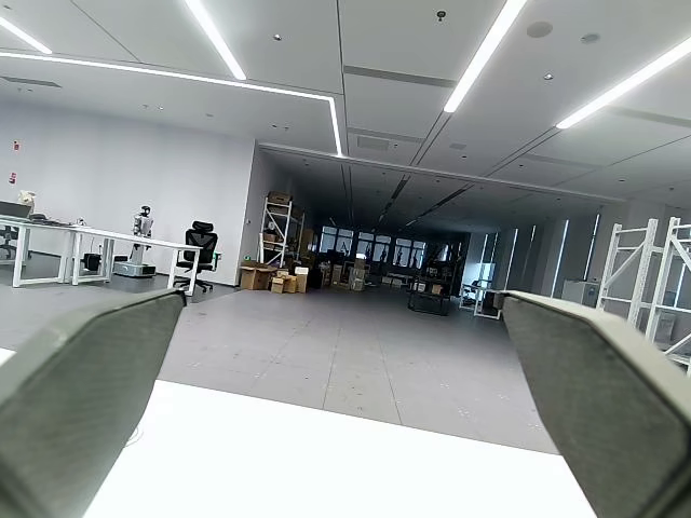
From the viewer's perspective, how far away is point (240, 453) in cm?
34.8

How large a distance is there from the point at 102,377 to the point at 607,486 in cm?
9.8

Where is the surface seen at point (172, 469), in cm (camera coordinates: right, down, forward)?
(-16.3, 18.3, 31.1)

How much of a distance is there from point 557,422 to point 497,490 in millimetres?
361

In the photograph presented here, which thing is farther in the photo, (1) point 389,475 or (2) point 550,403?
(1) point 389,475

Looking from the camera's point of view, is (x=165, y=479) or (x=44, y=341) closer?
(x=44, y=341)

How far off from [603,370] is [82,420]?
9.5cm

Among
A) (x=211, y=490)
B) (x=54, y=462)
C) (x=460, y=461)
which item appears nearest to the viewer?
(x=54, y=462)

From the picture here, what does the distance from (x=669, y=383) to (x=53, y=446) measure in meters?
0.099

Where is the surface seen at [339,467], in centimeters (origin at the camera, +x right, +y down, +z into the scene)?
(-0.5, 20.3, 35.1)

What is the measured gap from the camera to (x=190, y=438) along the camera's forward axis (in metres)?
0.358

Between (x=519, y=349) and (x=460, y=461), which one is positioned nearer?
(x=519, y=349)

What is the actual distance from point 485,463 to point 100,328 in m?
0.454

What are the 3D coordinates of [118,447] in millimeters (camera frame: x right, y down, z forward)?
(-48, 36, 70)

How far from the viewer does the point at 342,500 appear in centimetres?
30.8

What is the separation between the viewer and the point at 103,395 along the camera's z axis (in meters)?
0.064

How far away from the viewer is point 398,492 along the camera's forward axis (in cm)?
32.8

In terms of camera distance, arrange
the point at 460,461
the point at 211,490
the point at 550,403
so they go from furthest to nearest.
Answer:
the point at 460,461, the point at 211,490, the point at 550,403

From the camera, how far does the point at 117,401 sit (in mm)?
69

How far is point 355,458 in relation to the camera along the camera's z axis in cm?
37.1

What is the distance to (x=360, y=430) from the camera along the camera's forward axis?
426 millimetres

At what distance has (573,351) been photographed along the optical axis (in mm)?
68

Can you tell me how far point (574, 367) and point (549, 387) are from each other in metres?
0.011
